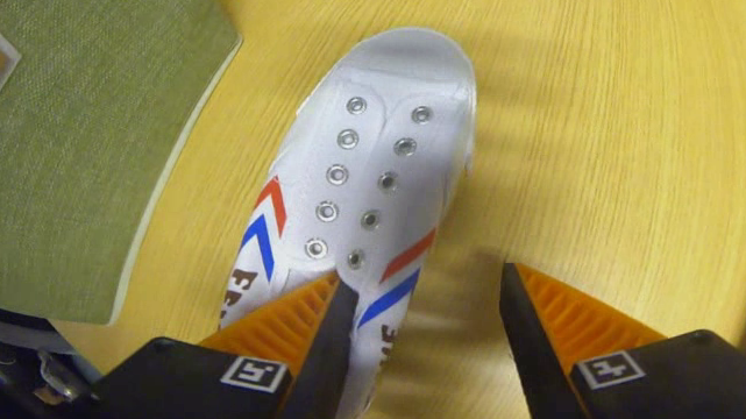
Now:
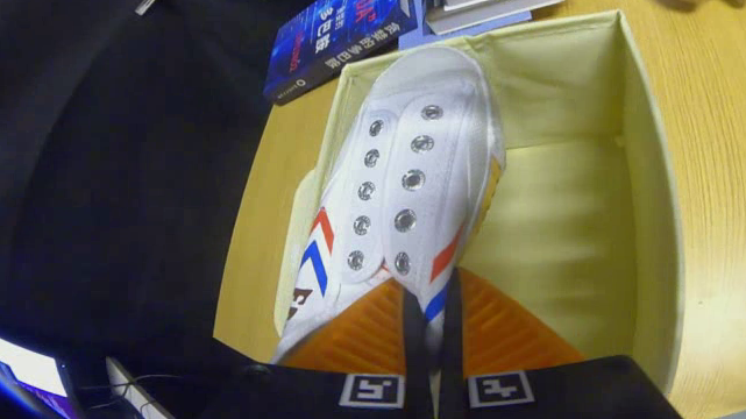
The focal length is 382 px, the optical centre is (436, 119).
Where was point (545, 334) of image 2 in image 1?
on the gripper
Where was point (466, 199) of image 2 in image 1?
moved
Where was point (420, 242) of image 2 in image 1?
moved
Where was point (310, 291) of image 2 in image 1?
moved
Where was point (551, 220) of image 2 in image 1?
hidden
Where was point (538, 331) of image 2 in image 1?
on the gripper
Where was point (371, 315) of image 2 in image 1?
on the gripper
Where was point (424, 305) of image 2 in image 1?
on the gripper
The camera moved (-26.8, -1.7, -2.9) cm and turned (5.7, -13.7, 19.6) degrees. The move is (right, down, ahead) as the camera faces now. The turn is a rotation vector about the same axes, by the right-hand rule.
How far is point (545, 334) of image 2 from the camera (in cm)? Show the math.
In image 1: it moves with the camera, so can't triangulate
Estimated depth: about 9.1 cm
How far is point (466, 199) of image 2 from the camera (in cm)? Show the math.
In image 1: it moved, so can't triangulate
Estimated depth: about 14.0 cm
